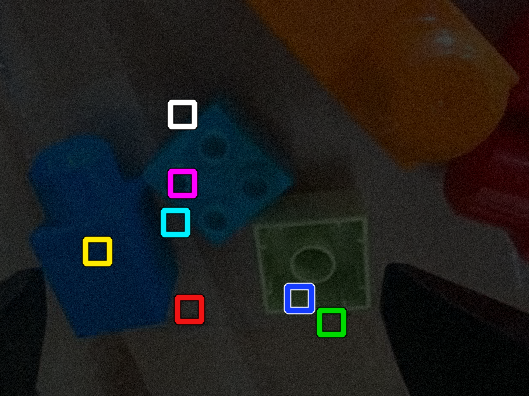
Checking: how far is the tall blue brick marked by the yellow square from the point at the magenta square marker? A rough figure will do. Around 3 cm, point to point.
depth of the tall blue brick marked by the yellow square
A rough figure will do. That's 16 cm.
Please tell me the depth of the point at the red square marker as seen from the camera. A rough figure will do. About 21 cm from the camera.
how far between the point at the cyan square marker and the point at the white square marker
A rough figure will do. Looks like 4 cm.
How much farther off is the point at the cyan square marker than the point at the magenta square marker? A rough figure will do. By about 3 cm.
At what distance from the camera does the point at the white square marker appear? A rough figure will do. Its depth is about 18 cm.
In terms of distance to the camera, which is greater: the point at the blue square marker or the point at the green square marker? Probably the point at the green square marker.
